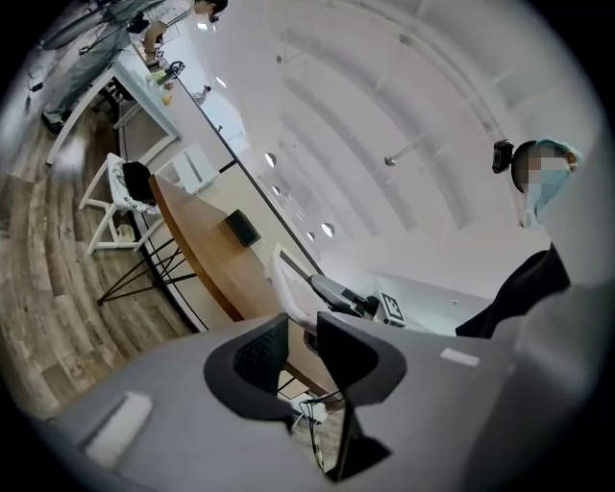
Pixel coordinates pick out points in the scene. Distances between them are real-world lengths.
Straight-line distance, the spot at pixel 180,241 to the spot at pixel 196,267: 0.080 metres.
How much farther the spot at pixel 245,198 is than the spot at pixel 335,299 from the camera: 0.668 metres.
By my estimate, the spot at pixel 274,240 is 0.912 metres from the camera.
Checking the spot at pixel 196,267 against the spot at pixel 250,187, the farther from the camera turns out to be the spot at pixel 250,187.
In the comparison between the spot at pixel 180,241 and the spot at pixel 235,259, the closer to the camera is the spot at pixel 180,241.
The real-world distance between the spot at pixel 235,259 and the spot at pixel 245,198 is approximately 0.512 metres.
